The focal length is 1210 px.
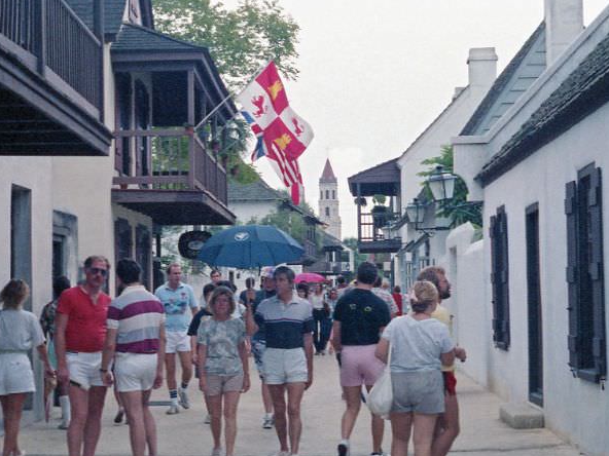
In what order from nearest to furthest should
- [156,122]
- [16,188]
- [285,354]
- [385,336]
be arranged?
[385,336], [285,354], [16,188], [156,122]

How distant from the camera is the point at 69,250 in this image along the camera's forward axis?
1694 cm

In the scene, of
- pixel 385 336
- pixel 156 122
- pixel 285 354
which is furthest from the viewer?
pixel 156 122

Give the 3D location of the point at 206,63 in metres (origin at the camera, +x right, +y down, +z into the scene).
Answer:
(-1.74, -2.93, 21.56)

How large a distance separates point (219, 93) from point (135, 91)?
1.89 metres

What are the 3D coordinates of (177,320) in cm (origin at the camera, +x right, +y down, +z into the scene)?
(-156, 115, 1493)

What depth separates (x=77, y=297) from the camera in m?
9.57

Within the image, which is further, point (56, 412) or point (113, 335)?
point (56, 412)

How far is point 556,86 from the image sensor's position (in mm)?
14146

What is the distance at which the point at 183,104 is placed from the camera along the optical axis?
26.0m

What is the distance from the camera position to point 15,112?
962cm

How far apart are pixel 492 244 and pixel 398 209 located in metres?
35.5

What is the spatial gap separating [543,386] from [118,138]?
1093cm

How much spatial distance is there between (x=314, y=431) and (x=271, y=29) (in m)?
29.4

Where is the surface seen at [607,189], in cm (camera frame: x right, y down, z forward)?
(247, -31, 991)

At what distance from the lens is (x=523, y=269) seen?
1421 cm

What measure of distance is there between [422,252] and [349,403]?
24580mm

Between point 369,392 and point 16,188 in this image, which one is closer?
point 369,392

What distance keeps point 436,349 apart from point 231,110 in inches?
727

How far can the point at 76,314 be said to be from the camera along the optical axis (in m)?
9.57

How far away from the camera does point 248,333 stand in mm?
10734

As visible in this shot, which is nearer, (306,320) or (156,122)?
(306,320)

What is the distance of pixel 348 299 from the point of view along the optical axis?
10213 millimetres
